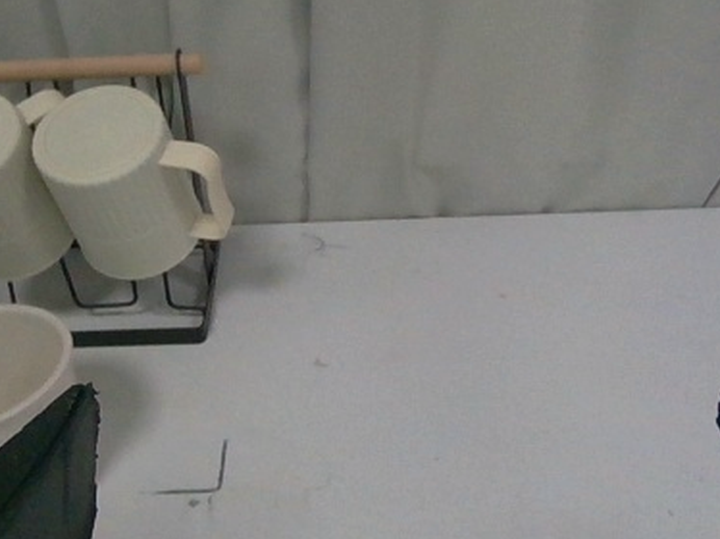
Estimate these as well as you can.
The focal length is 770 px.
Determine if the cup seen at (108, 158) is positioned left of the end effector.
Yep.
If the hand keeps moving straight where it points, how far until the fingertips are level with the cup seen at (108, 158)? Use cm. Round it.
30
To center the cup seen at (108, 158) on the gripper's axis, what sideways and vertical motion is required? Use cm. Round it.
left 12 / down 11
